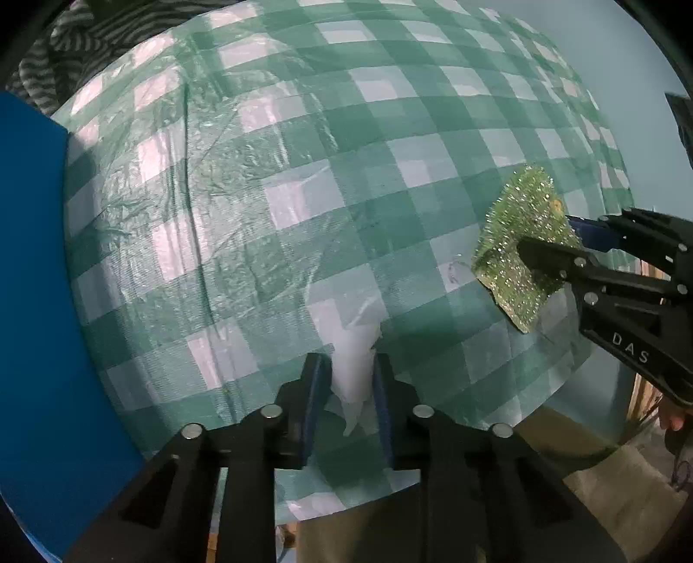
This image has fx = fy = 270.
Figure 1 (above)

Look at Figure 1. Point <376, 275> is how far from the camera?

12.9 cm

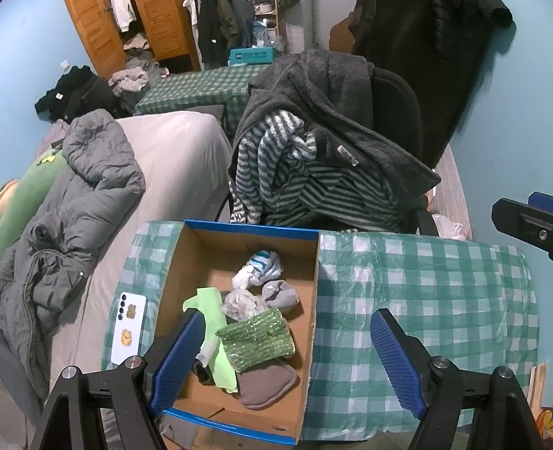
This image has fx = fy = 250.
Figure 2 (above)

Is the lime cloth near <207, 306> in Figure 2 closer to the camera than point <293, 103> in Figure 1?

no

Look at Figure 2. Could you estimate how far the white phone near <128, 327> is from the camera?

41.6 cm

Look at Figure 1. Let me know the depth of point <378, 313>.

13.0 cm

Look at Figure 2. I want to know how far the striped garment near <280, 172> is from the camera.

63.7 cm

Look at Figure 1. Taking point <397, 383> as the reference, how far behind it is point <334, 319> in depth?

3.3 cm

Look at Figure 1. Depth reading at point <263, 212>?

12.0 cm

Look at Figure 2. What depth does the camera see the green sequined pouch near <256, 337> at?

33.9 cm

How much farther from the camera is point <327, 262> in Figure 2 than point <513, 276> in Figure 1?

32.0 cm

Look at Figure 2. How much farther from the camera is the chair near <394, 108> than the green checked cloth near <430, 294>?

9.1 cm

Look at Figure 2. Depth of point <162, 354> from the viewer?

8.0 cm

